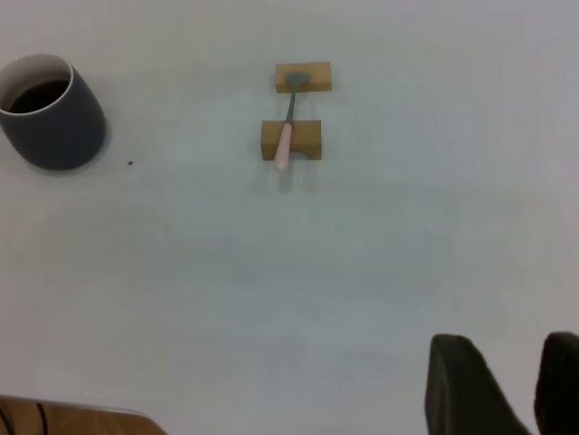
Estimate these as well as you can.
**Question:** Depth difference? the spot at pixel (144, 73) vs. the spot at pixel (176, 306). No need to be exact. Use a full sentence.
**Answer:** Behind the spot at pixel (176, 306), at a greater camera distance, sits the spot at pixel (144, 73), by 0.14 metres.

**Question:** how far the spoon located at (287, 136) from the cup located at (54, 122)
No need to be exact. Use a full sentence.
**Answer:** The 3D distance between the spoon located at (287, 136) and the cup located at (54, 122) comes to 0.22 metres.

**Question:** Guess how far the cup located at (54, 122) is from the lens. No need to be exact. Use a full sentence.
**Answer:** In camera coordinates, the cup located at (54, 122) has a depth of 0.51 metres.

